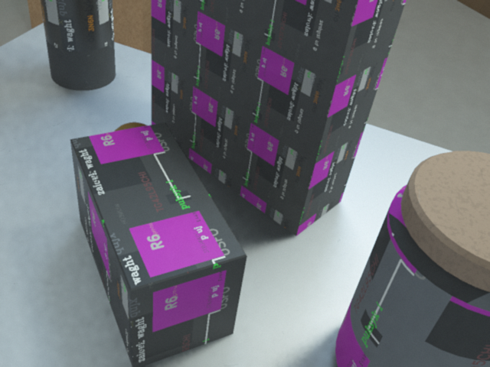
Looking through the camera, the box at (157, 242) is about 27.3 centimetres away.
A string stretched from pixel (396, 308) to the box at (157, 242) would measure 12.0 centimetres.
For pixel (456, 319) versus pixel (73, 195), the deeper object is pixel (73, 195).
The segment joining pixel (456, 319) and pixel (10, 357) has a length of 23.1 centimetres.
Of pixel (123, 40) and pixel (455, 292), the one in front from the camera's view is pixel (455, 292).
